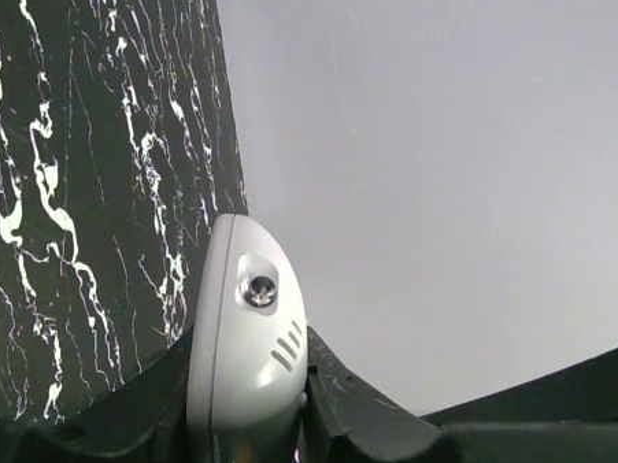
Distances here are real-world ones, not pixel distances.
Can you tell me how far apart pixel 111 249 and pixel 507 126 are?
52.8 centimetres

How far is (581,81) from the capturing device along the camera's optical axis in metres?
0.677

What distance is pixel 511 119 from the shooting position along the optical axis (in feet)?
2.290

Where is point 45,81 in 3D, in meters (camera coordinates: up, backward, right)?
(0.092, -0.317, -0.160)

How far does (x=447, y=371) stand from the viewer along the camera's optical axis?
2.601 feet

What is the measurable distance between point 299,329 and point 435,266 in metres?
0.691

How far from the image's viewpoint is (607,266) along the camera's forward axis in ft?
2.373

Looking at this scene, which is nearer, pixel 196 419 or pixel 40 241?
pixel 196 419

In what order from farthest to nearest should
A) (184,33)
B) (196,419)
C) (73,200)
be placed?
(184,33), (73,200), (196,419)

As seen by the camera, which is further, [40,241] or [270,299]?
[40,241]

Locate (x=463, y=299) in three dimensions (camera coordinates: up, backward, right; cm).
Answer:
(-9.6, -76.2, 21.4)

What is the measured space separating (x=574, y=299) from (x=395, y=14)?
44.0cm

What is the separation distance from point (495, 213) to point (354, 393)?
0.679 meters

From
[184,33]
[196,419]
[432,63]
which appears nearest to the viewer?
[196,419]

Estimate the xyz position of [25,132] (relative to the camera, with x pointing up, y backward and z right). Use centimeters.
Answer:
(5.7, -29.4, -16.2)

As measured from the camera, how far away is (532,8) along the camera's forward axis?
66.7 centimetres

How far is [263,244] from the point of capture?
0.318 ft

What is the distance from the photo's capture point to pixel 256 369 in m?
0.080

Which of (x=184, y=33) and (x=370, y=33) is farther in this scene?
(x=370, y=33)

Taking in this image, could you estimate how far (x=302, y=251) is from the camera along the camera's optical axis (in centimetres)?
78.1

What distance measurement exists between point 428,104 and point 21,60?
522 mm

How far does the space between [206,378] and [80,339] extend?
28.3 cm

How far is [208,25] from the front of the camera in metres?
0.619
